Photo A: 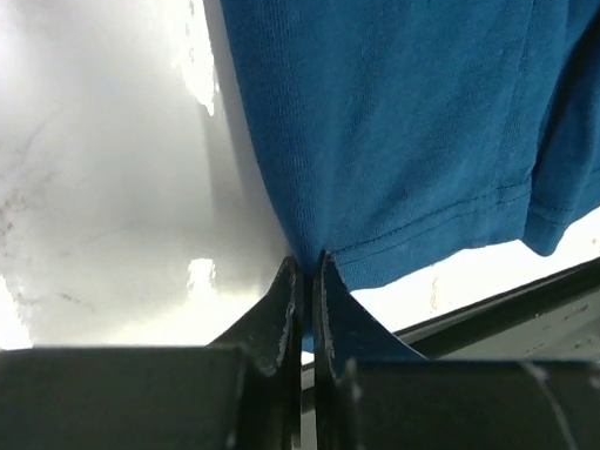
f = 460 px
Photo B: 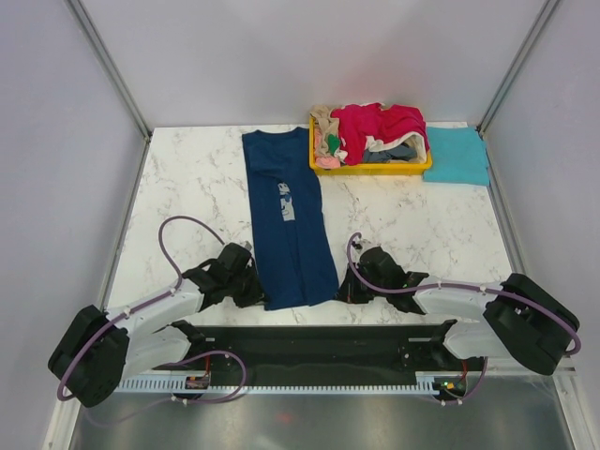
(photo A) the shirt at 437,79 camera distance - 13.5 cm.
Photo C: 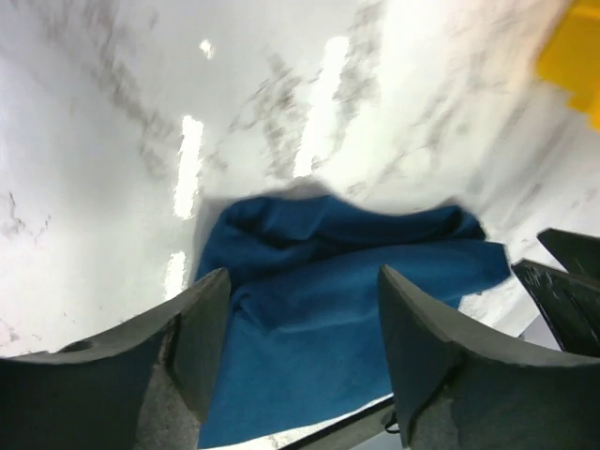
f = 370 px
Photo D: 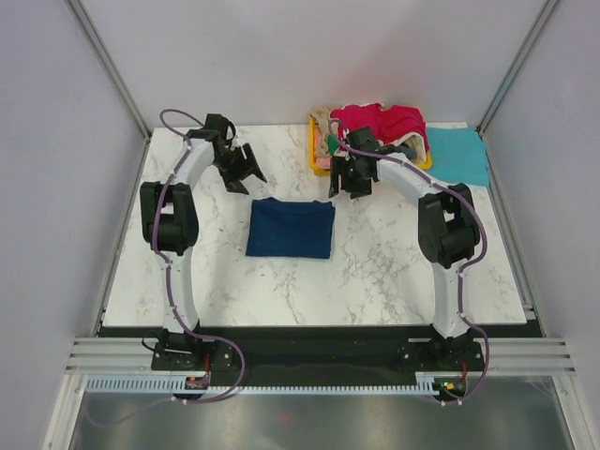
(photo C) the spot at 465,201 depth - 31.0 cm.
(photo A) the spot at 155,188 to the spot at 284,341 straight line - 5.4 cm.
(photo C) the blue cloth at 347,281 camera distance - 20.8 cm.
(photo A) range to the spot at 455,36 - 12.9 cm.
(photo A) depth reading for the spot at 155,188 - 11.3 cm.
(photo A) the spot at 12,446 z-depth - 3.1 cm.
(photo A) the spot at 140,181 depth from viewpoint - 11.0 cm.
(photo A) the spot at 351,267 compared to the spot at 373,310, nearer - The spot at 351,267.
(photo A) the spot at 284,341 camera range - 8.3 cm.
